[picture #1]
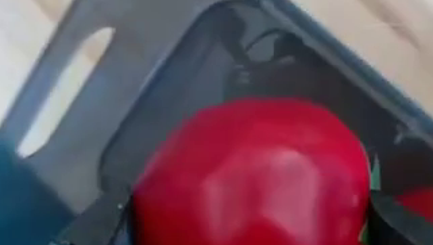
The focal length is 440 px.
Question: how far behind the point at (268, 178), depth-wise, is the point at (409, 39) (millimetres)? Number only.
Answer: 88

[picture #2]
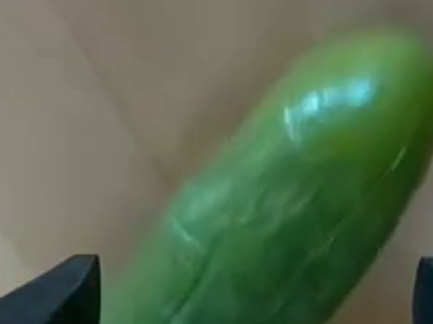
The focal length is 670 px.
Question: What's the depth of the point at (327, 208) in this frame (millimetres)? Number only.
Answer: 124

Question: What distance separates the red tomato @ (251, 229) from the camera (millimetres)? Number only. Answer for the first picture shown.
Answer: 83

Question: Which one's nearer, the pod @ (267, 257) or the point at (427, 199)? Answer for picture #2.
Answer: pod @ (267, 257)

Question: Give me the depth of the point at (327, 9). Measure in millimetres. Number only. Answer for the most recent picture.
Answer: 144

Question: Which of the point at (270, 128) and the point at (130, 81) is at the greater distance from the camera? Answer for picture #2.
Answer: point at (130, 81)

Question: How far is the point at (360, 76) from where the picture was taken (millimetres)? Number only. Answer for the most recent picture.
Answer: 122

